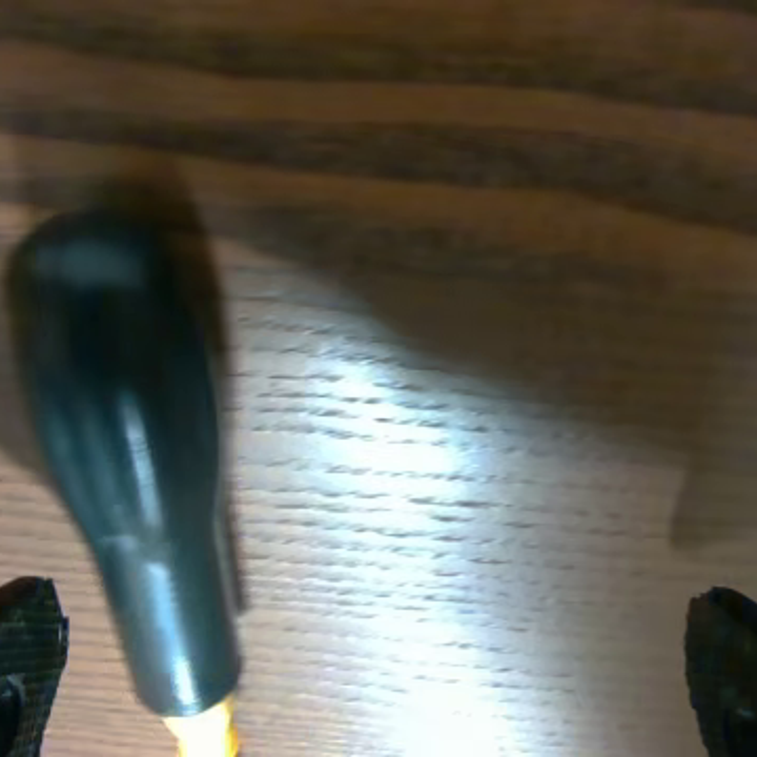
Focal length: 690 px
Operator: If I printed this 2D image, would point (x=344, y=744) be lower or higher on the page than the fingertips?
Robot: lower
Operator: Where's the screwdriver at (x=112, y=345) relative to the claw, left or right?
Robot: left
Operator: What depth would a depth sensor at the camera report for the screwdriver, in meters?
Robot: 0.078 m
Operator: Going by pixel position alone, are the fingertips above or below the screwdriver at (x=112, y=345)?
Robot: below
